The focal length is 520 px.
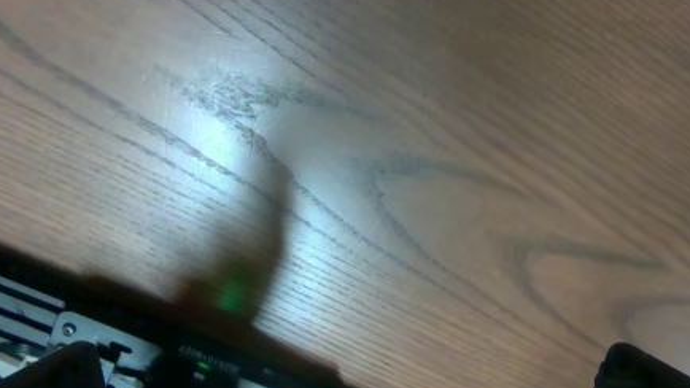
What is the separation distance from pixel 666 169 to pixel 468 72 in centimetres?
14.2

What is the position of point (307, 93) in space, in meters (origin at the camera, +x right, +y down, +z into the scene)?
(-0.021, -0.058, 0.294)

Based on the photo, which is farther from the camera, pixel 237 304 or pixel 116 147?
pixel 237 304

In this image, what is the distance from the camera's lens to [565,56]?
0.930 ft

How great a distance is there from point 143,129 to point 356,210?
0.451 feet

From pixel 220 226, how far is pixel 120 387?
143mm

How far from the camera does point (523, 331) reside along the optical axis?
0.374 m

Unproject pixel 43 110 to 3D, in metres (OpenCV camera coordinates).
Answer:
(-0.176, -0.049, 0.300)

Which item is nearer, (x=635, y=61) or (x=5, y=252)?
(x=635, y=61)

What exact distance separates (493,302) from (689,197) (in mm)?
141

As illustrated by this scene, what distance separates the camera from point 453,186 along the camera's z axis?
32.1cm

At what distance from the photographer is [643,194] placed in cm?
32.2

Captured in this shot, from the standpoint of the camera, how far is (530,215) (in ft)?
1.081

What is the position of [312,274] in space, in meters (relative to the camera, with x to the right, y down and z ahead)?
(-0.022, 0.054, 0.352)

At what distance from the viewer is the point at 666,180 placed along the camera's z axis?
1.041 feet

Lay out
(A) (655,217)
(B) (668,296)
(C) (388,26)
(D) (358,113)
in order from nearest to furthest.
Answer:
(C) (388,26) → (D) (358,113) → (A) (655,217) → (B) (668,296)

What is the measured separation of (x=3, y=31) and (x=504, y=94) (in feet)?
0.916

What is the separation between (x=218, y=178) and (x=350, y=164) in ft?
0.269

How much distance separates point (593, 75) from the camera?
288mm

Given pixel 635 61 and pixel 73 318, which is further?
pixel 73 318

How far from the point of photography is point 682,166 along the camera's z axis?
31.3 centimetres

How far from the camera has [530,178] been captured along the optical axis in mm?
318

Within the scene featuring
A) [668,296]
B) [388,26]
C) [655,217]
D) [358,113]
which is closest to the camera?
[388,26]
